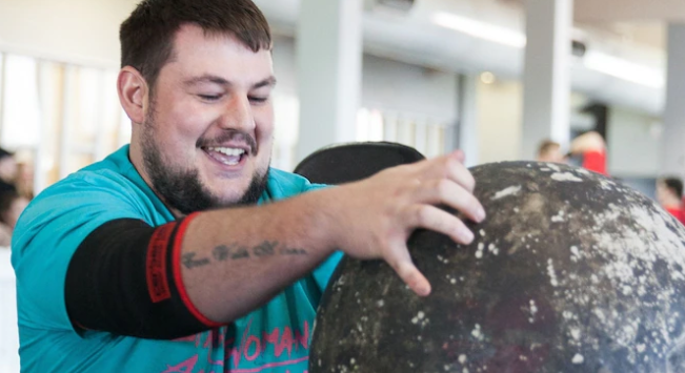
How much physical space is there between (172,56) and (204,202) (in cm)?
31

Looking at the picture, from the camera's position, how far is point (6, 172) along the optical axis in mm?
8248

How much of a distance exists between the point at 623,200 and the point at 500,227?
207mm

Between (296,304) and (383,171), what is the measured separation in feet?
2.59

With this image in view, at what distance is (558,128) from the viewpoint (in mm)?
12898

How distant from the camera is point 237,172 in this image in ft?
7.07

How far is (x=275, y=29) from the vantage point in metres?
13.6

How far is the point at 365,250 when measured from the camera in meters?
1.32

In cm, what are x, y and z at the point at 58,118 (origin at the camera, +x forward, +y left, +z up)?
(1269, 345, 83)

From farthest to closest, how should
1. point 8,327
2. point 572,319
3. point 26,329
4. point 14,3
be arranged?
point 14,3
point 8,327
point 26,329
point 572,319

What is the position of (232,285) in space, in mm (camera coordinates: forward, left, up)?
(1377, 145, -130)

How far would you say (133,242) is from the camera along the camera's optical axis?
144 cm

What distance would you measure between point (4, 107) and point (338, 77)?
4.70m

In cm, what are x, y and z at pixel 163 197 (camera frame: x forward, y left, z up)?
(213, 36, -2)

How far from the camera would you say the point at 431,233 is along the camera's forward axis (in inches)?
54.8

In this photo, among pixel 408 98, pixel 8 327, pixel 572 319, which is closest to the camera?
pixel 572 319

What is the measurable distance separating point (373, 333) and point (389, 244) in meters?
0.15

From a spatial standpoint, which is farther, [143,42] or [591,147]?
[591,147]

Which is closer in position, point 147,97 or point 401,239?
point 401,239

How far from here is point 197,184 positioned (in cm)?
211

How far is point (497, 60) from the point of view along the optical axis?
15.2m

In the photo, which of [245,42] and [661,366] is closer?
[661,366]

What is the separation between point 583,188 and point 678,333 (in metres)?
0.24
